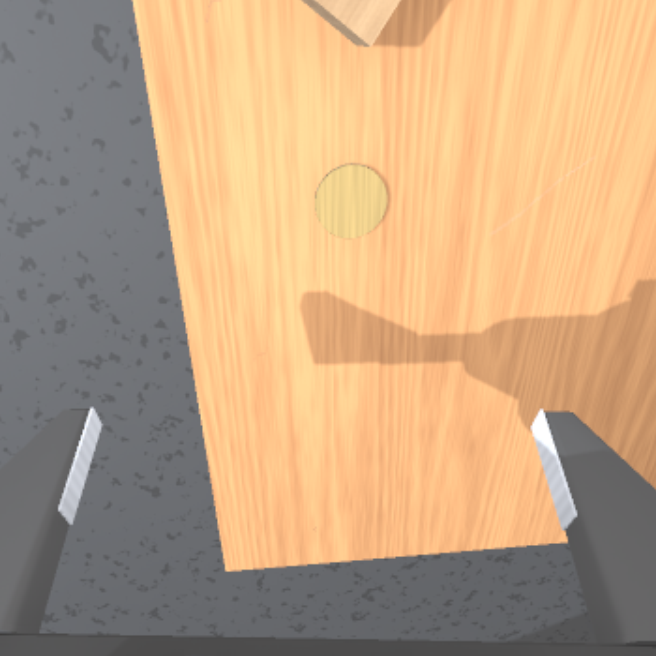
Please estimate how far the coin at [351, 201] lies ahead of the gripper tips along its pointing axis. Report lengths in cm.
About 8.2 centimeters along the axis.

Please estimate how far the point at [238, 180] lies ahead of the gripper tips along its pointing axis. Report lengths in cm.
About 8.3 centimeters along the axis.

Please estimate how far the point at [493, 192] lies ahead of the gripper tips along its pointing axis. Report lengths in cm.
About 8.9 centimeters along the axis.

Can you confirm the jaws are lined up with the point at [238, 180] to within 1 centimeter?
no

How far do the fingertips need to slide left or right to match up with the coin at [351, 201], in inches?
For the coin at [351, 201]: 0.5 inches to the right.

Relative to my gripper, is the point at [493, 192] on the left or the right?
Right, no doubt.

